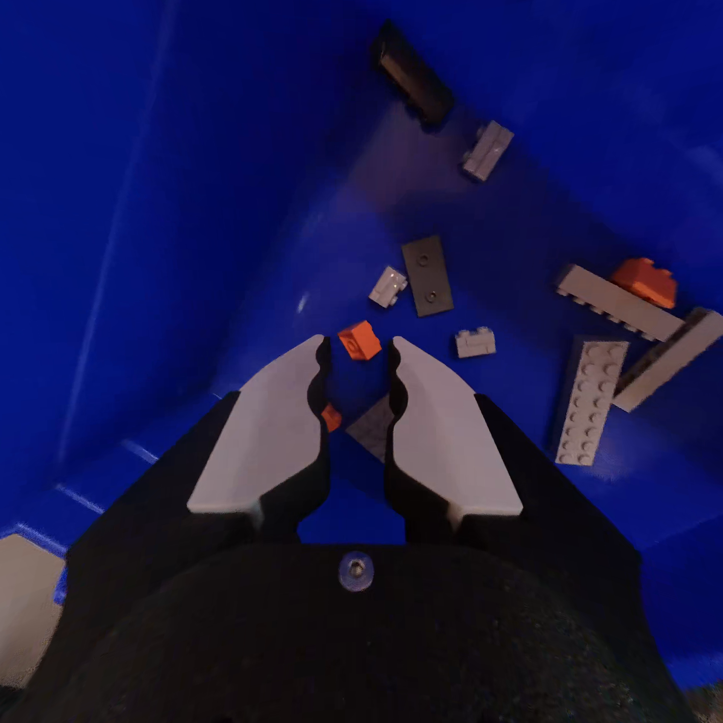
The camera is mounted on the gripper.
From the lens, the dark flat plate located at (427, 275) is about 129 mm away.
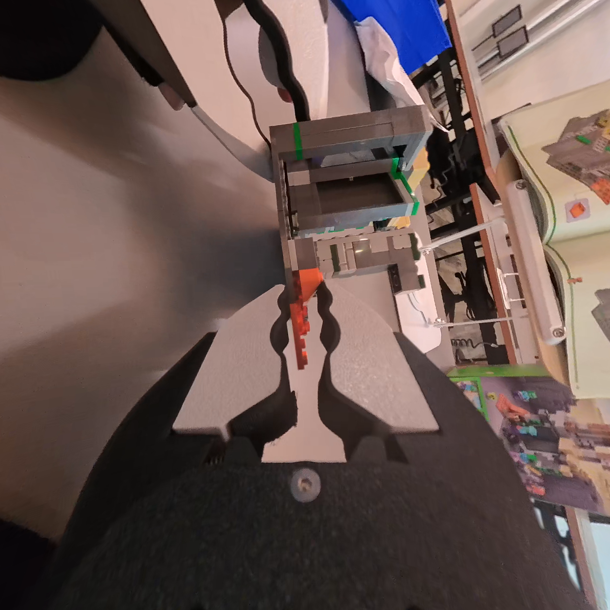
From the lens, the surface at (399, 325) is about 395 mm away.
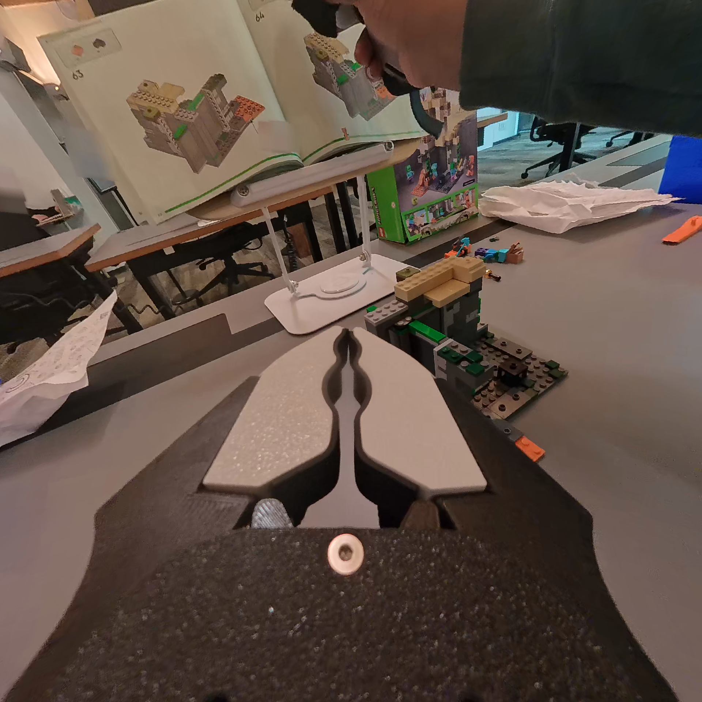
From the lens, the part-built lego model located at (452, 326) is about 273 mm away.
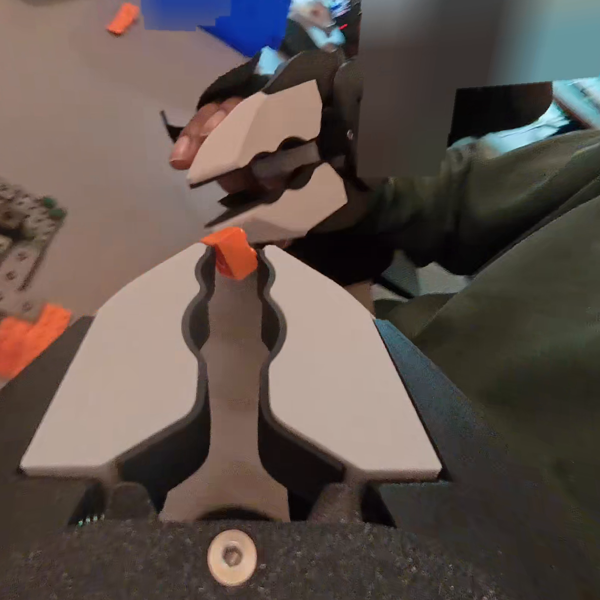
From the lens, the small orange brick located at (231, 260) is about 136 mm away.
